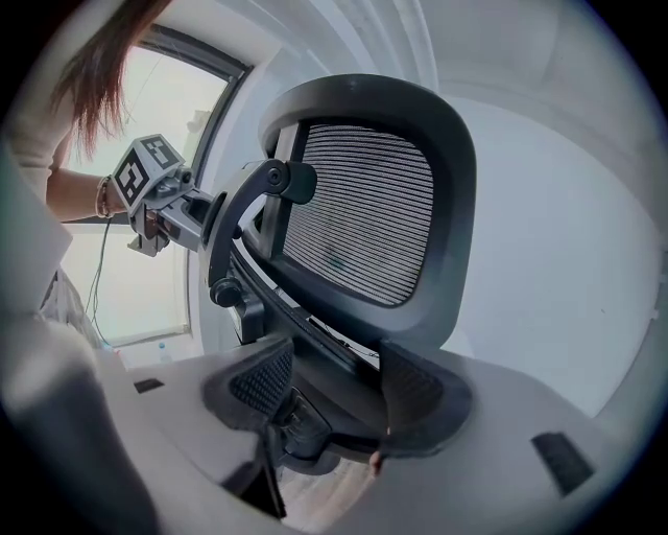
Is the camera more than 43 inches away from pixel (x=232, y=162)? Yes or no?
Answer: no
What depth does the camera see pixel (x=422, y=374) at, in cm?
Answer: The camera is 5.3 centimetres from pixel (x=422, y=374).
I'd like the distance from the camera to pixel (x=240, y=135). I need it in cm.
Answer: It's roughly 44.5 centimetres from the lens.
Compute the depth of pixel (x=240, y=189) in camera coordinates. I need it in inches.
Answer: 3.8 inches, roughly.
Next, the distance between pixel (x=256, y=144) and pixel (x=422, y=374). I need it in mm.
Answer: 786 millimetres
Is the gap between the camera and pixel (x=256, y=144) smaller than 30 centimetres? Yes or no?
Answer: no
